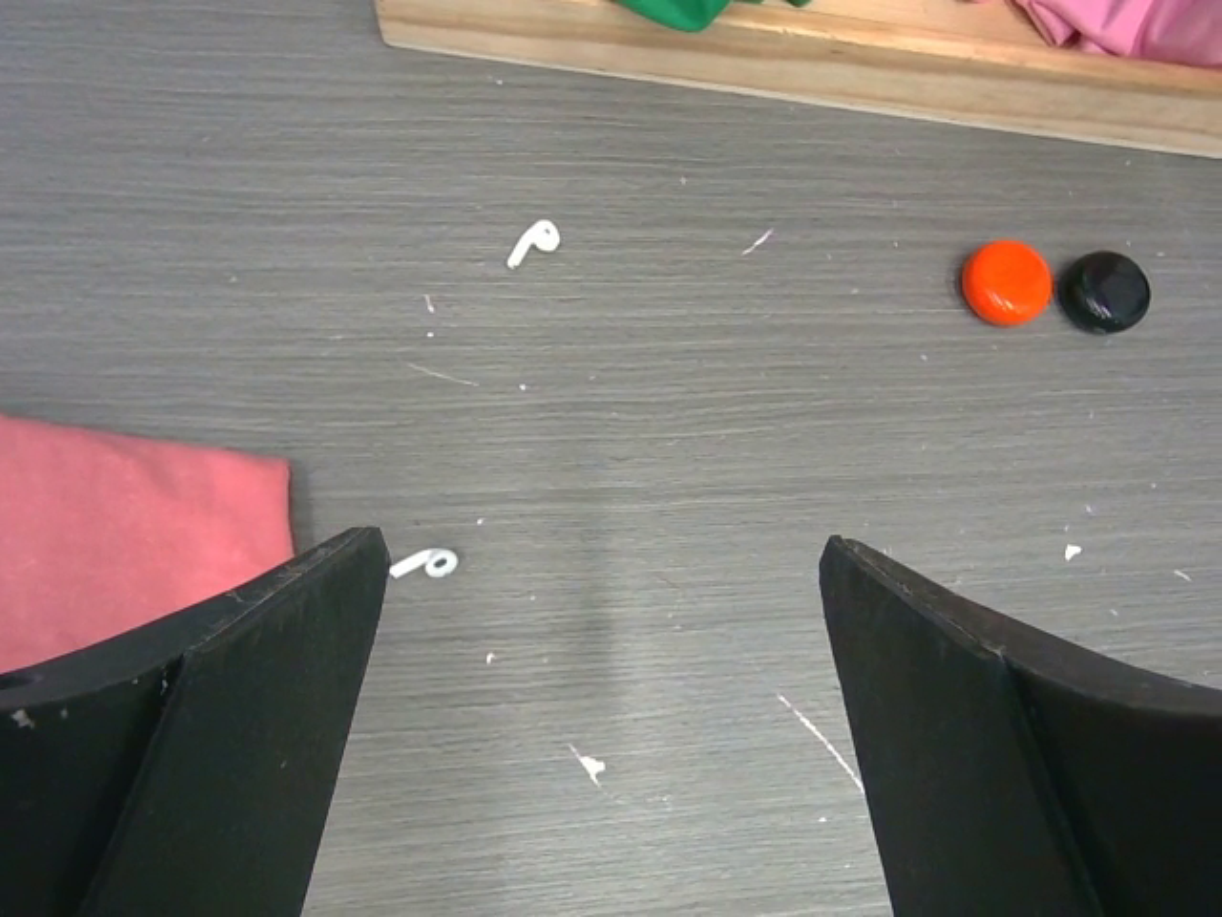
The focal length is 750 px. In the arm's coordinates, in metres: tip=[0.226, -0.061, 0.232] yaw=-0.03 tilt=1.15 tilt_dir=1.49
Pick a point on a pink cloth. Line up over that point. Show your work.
Pink cloth: at (125, 530)
Going straight down, the gripper lands at: (551, 617)
Gap right in the image ≈ -0.187 m
Gap up in the image ≈ 0.030 m
Image right, in the arm's axes = (cos(yaw), sin(yaw)) = (cos(-0.03), sin(-0.03)) = (1.000, -0.030)
Image up, in the arm's axes = (-sin(yaw), cos(yaw)) = (0.030, 1.000)
Move = gap right · image right + gap up · image up = -0.187 · (1.000, -0.030) + 0.030 · (0.030, 1.000) = (-0.186, 0.036) m
Goal = tip + move = (0.226, -0.061) + (-0.186, 0.036) = (0.040, -0.025) m
Length of the move = √((-0.186)² + 0.036²) = 0.189 m
Lined up to begin with (within 0.02 m)? 0.189 ≥ 0.02, so no
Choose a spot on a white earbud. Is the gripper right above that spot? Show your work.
White earbud: at (541, 237)
Going straight down, the gripper lands at: (551, 617)
Gap right in the image ≈ -0.013 m
Gap up in the image ≈ 0.199 m
Image right, in the arm's axes = (cos(yaw), sin(yaw)) = (cos(-0.03), sin(-0.03)) = (1.000, -0.030)
Image up, in the arm's axes = (-sin(yaw), cos(yaw)) = (0.030, 1.000)
Move = gap right · image right + gap up · image up = -0.013 · (1.000, -0.030) + 0.199 · (0.030, 1.000) = (-0.007, 0.199) m
Goal = tip + move = (0.226, -0.061) + (-0.007, 0.199) = (0.219, 0.138) m
Length of the move = √((-0.007)² + 0.199²) = 0.199 m
Lined up (within 0.02 m)? 0.199 ≥ 0.02, so no
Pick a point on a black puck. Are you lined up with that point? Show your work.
Black puck: at (1104, 287)
Going straight down, the gripper lands at: (551, 617)
Gap right in the image ≈ 0.306 m
Gap up in the image ≈ 0.186 m
Image right, in the arm's axes = (cos(yaw), sin(yaw)) = (cos(-0.03), sin(-0.03)) = (1.000, -0.030)
Image up, in the arm's axes = (-sin(yaw), cos(yaw)) = (0.030, 1.000)
Move = gap right · image right + gap up · image up = 0.306 · (1.000, -0.030) + 0.186 · (0.030, 1.000) = (0.312, 0.177) m
Goal = tip + move = (0.226, -0.061) + (0.312, 0.177) = (0.538, 0.116) m
Length of the move = √(0.312² + 0.177²) = 0.359 m
Lined up (within 0.02 m)? 0.359 ≥ 0.02, so no
